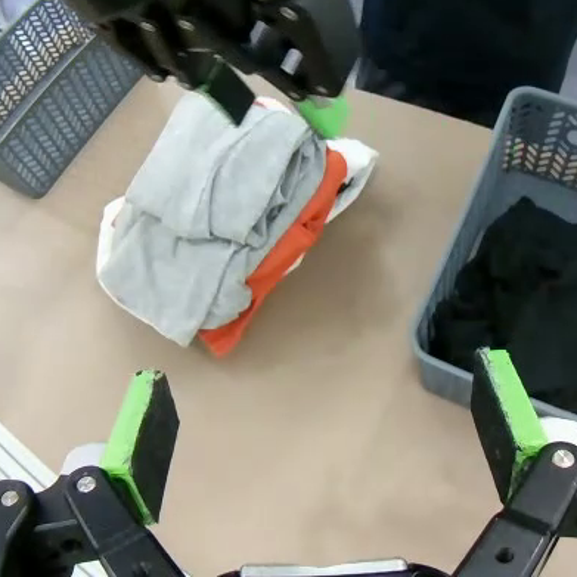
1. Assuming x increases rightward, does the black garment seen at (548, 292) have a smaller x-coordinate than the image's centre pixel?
no
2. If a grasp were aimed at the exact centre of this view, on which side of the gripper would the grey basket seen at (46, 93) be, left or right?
left
